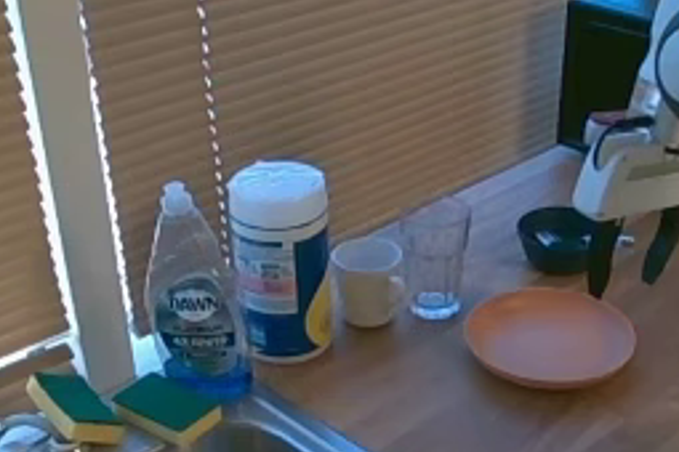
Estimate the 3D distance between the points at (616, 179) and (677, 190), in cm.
10.3
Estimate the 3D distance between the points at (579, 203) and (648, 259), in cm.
16.5
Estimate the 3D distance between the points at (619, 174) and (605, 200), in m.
0.027
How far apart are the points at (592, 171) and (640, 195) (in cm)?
6.5
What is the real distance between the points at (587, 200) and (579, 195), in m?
0.011
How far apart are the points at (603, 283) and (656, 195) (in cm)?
10.1
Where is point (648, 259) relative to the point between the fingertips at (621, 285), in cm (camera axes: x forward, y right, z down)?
1.7, 3.2, -2.8
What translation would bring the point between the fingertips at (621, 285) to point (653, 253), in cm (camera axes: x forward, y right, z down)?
1.0, 3.6, -3.4
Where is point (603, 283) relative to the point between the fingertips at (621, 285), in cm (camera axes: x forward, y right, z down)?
-4.3, -2.9, -0.2
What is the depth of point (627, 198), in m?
1.010
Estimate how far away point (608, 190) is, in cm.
98.6
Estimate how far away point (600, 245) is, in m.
1.051
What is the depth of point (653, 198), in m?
1.037
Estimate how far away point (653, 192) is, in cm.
103.3
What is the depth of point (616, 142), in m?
0.979
